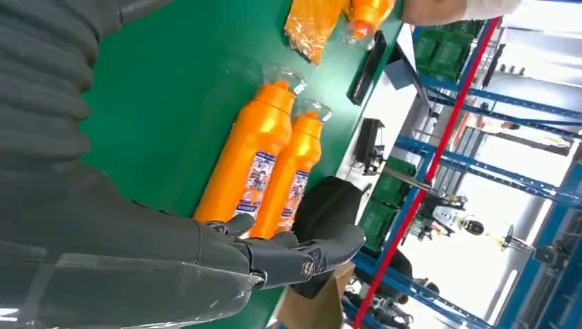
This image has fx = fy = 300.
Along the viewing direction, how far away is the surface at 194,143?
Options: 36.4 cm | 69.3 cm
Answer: 36.4 cm
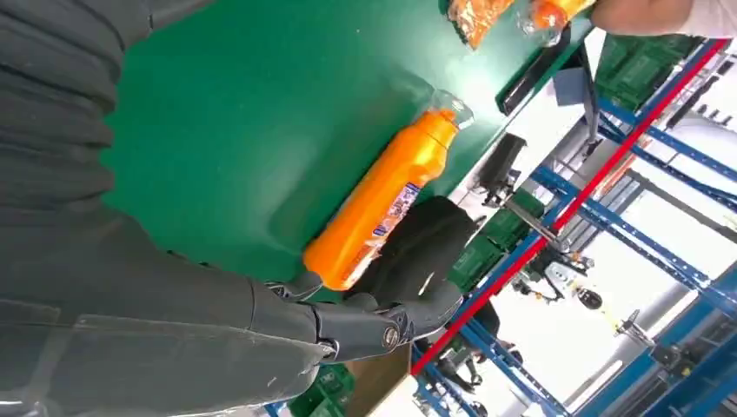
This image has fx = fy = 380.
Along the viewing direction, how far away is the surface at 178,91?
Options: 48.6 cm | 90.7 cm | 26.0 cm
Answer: 26.0 cm
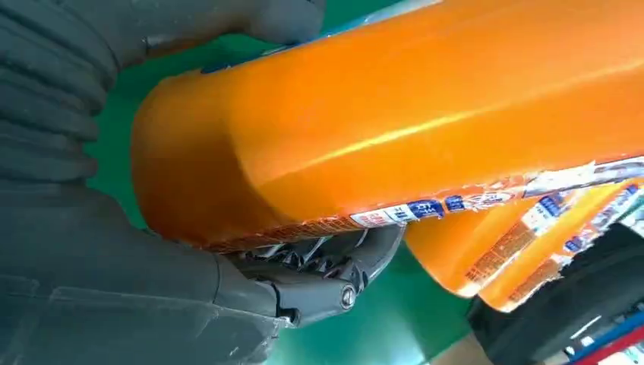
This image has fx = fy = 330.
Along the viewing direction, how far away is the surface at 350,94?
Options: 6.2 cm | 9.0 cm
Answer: 9.0 cm
